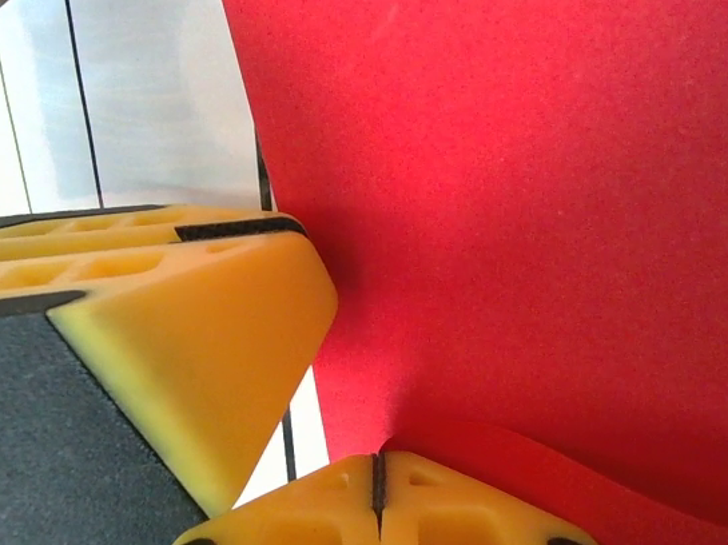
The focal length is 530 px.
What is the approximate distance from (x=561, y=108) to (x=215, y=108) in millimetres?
80

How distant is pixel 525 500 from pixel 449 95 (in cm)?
5.8

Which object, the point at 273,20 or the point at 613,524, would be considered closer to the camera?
the point at 613,524

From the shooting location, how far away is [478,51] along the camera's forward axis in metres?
0.068

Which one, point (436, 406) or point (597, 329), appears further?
point (436, 406)

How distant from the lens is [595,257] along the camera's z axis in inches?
2.47

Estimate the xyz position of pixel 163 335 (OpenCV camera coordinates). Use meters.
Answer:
(-0.024, 0.008, 0.064)

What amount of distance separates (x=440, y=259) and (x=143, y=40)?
0.338ft

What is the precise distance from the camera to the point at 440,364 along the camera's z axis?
0.084 m

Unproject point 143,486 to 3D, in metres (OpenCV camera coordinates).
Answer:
(-0.028, 0.027, 0.065)

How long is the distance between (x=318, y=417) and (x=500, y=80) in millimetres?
77

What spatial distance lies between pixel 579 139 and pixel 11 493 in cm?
7.9

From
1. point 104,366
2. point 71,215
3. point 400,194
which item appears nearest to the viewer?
point 104,366

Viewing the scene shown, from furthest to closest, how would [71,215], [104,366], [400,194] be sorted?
[71,215]
[400,194]
[104,366]

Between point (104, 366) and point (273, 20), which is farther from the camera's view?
point (273, 20)

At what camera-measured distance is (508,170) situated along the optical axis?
0.069 meters

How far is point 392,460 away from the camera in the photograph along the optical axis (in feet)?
0.278

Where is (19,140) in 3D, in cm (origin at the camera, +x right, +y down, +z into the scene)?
(-15.7, -6.0, 24.1)

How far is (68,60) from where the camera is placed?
0.175 m

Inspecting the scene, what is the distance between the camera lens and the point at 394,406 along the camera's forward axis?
9.3 cm

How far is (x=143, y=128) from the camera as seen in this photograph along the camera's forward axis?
0.145 meters

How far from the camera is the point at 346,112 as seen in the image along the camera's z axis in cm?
8.7

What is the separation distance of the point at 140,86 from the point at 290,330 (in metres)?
0.097
